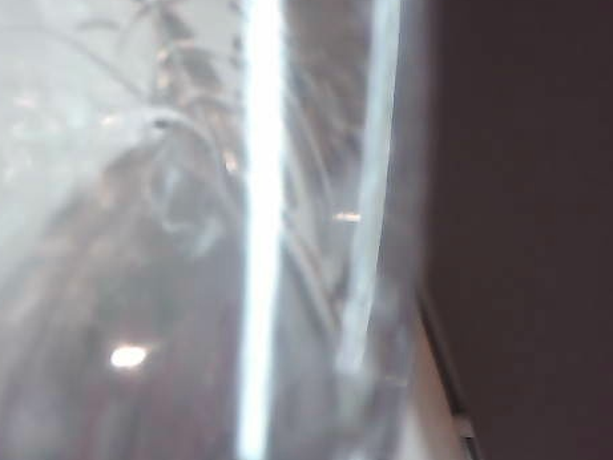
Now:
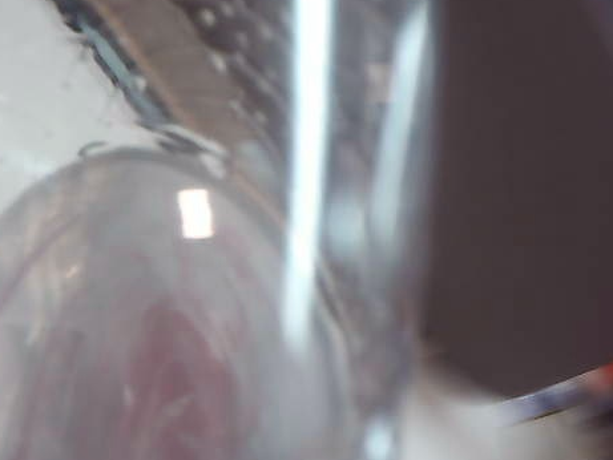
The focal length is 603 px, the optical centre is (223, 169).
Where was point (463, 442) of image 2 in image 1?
out of view
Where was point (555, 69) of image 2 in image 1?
out of view
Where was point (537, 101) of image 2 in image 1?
out of view
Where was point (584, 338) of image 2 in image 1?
out of view
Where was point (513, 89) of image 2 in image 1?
out of view
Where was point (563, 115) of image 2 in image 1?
out of view
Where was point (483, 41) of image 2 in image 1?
out of view
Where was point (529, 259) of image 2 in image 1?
out of view
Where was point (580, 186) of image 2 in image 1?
out of view
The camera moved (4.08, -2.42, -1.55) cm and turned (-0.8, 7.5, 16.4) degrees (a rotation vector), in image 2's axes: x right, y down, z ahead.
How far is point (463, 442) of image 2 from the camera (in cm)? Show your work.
In image 1: out of view, so can't triangulate
Estimated depth ≈ 72.8 cm
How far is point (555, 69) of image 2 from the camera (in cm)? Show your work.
In image 1: out of view, so can't triangulate
Estimated depth ≈ 53.3 cm
